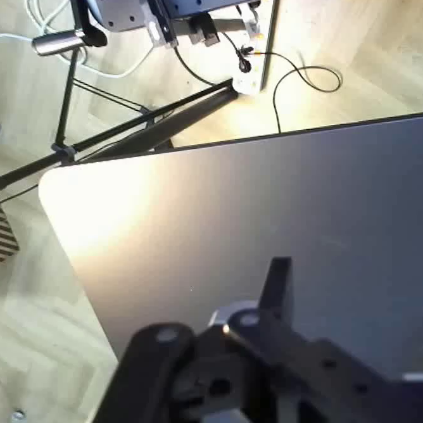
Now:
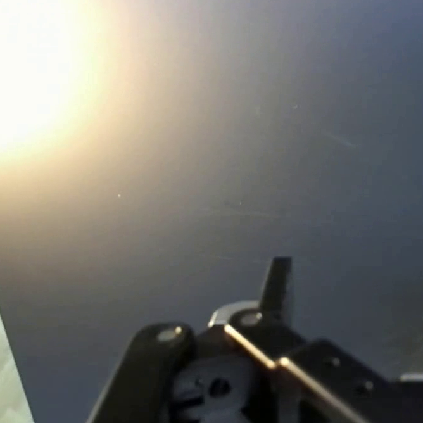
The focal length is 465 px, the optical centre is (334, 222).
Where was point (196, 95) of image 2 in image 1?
[231, 224]
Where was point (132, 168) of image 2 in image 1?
[195, 272]
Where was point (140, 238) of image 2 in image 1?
[208, 315]
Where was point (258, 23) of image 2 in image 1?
[264, 176]
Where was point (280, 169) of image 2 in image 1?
[296, 264]
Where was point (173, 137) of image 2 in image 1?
[220, 251]
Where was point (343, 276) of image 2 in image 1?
[352, 328]
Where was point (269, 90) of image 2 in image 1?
[279, 216]
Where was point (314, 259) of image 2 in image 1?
[329, 319]
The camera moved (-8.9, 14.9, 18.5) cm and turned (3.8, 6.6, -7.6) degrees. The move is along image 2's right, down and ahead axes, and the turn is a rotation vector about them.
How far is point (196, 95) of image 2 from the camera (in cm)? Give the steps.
In image 1: (231, 224)
Lens distortion: small
Corrected for the turn = (231, 224) rotated by (-3.8, -6.6, 7.6) degrees = (172, 238)
Parallax in y = 238 - 95 = 143 px
Pixels from centre = 238 - 222 = 16 px
Depth = (focal length * move down - pixels from centre * move ahead) / parallax = (465 * 14.9 - 16 * 18.5) / 143 = (6928.5 - 296) / 143 = 6632.5 / 143 = 46.4 cm
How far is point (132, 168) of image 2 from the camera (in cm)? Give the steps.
In image 1: (195, 272)
Lens distortion: small
Corrected for the turn = (195, 272) rotated by (-3.8, -6.6, 7.6) degrees = (125, 283)
Parallax in y = 283 - 168 = 115 px
Pixels from centre = 283 - 222 = 61 px
Depth = (focal length * move down - pixels from centre * move ahead) / parallax = (465 * 14.9 - 61 * 18.5) / 115 = (6928.5 - 1128.5) / 115 = 5800 / 115 = 50.4 cm
